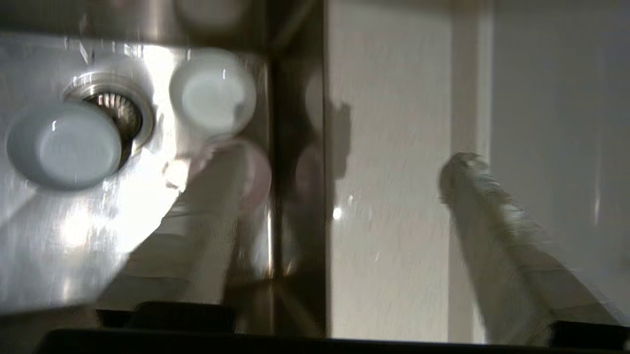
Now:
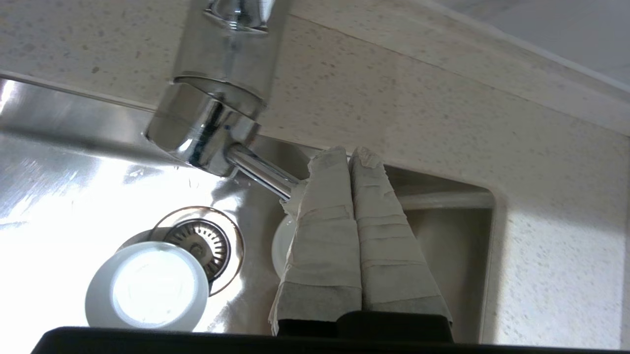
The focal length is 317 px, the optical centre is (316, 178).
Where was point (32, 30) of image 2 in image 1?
out of view
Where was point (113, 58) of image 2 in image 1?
out of view
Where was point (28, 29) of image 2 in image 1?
out of view
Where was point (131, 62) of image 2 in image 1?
out of view
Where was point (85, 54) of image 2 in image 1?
out of view
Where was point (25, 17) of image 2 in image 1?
out of view
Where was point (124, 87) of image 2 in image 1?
out of view
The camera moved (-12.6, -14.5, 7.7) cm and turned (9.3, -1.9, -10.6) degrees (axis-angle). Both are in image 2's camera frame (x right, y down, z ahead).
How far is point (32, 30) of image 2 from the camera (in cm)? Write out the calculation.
Match in image 1: out of view, so can't triangulate
Estimated depth ≈ 17.4 cm
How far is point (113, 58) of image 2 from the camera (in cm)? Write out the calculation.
Match in image 1: out of view, so can't triangulate
Estimated depth ≈ 18.5 cm
